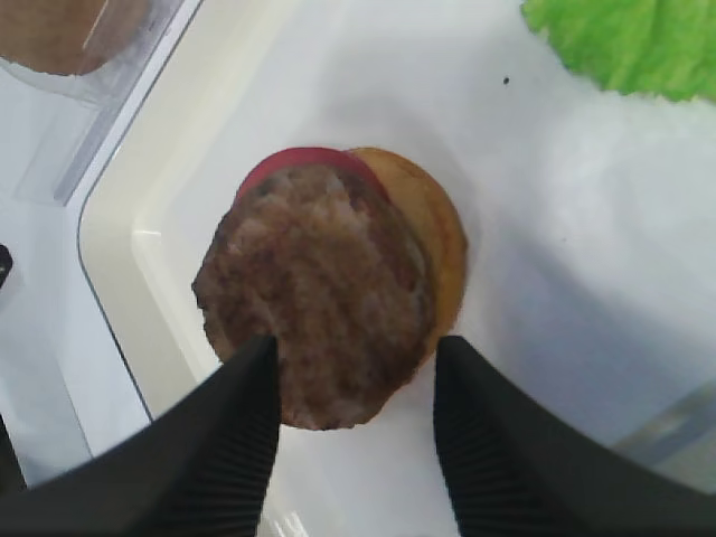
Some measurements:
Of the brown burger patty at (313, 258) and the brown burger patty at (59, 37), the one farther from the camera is the brown burger patty at (59, 37).
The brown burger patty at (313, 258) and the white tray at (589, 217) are 0.08 m apart.
